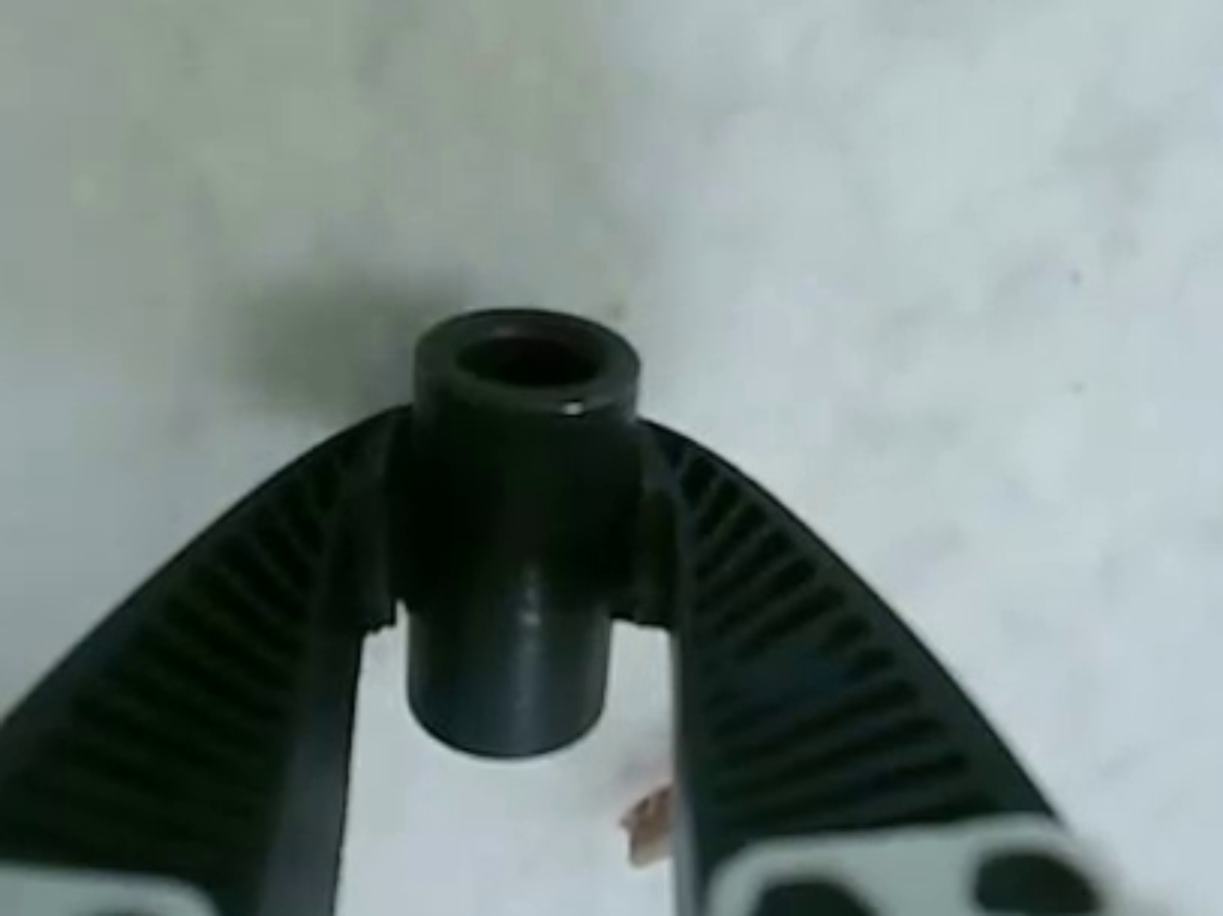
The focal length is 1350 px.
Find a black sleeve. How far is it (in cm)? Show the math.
Location: (509, 638)
Endpoints: (531, 310), (531, 758)
Size in pixels = 758 - 310 = 448 px
Real size ≈ 4.2 cm
Depth = focal length · real size / size in pixels = 1350 · 4.2 / 448 = 12.7 cm
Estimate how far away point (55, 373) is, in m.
0.133
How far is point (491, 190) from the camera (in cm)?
13.2
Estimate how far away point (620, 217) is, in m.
0.134
